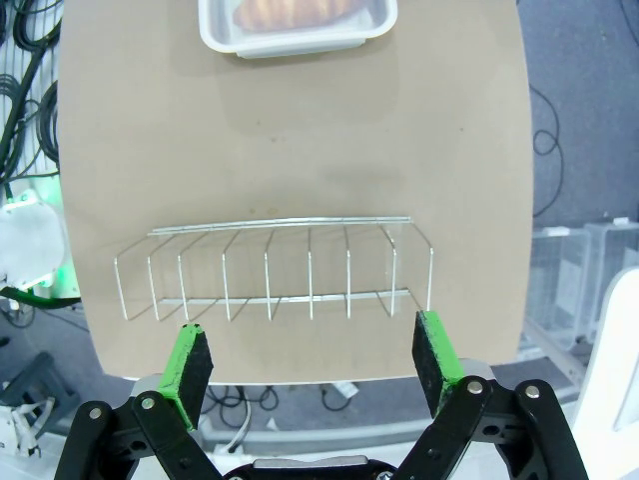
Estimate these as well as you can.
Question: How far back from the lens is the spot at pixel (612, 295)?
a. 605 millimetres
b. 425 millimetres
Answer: b.

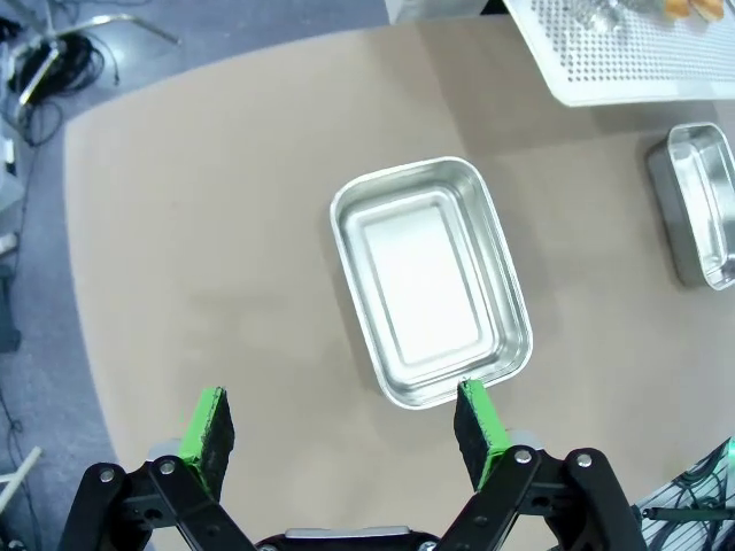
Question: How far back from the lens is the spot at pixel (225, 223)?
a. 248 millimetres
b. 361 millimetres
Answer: b.

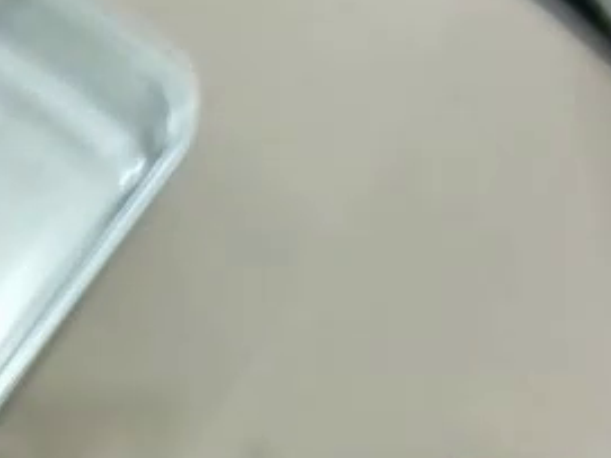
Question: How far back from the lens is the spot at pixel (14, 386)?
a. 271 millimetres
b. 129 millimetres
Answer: a.

